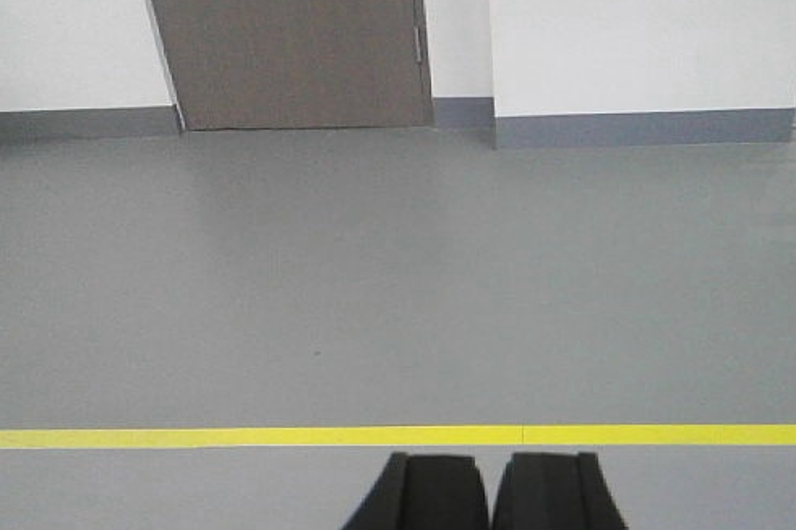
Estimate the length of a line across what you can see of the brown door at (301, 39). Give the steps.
Actual size ≈ 90.5 cm
Edge pixels: (160, 41), (425, 38)
Size in pixels = √((425 - 160)² + (41 - 38)²) = 265 px
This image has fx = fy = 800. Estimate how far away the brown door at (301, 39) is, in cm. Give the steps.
Distance = focal length · actual size / size in pixels = 800 · 90.5 / 265 = 273.2 cm
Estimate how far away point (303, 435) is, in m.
1.474
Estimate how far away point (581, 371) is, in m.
1.596
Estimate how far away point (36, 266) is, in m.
2.100
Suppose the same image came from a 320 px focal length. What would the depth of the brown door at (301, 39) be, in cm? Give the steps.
Distance = focal length · actual size / size in pixels = 320 · 90.5 / 265 = 109.3 cm
